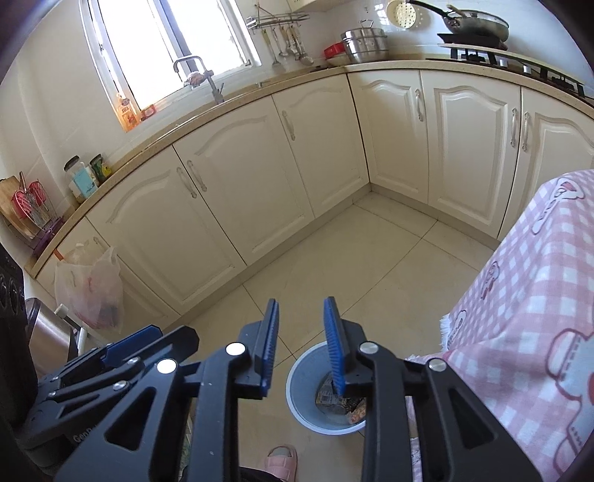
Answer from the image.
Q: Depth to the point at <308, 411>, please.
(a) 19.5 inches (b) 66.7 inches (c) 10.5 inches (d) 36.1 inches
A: a
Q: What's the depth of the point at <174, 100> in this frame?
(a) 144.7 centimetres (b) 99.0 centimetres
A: b
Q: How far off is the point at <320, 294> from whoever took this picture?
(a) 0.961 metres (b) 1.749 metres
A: a
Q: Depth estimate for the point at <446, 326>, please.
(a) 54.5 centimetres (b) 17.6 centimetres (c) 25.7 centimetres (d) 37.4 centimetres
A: d
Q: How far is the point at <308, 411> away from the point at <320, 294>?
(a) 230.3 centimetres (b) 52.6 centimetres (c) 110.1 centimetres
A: b
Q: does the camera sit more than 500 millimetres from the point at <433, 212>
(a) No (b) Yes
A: b
